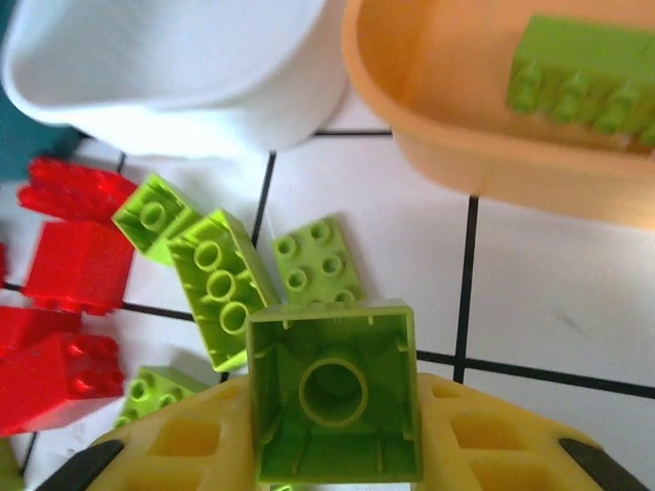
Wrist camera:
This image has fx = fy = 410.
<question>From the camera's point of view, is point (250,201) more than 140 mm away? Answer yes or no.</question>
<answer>Yes</answer>
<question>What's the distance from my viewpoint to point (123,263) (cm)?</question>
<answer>The camera is separated from point (123,263) by 20.9 cm.</answer>
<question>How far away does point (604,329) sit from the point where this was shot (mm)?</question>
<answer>Looking through the camera, point (604,329) is about 145 mm away.</answer>
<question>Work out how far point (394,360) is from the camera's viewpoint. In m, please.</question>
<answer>The camera sees point (394,360) at a depth of 0.089 m.</answer>
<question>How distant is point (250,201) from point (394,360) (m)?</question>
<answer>The vector from point (394,360) to point (250,201) has a length of 0.137 m.</answer>
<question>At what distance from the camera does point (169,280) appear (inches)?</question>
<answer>Along the camera's viewing axis, point (169,280) is 8.1 in out.</answer>
